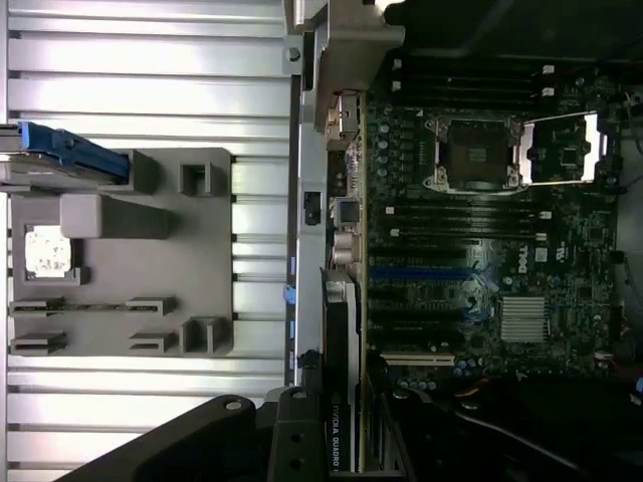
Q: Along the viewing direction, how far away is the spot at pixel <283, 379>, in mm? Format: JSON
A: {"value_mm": 404}
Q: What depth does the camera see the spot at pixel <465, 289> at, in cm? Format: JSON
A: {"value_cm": 38.5}
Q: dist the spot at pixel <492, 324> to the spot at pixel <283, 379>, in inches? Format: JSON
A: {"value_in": 8.5}
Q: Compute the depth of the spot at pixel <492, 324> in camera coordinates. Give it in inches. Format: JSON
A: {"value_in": 15.2}
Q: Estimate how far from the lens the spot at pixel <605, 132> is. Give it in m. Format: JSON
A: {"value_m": 0.384}
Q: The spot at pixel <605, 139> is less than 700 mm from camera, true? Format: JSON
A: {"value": true}
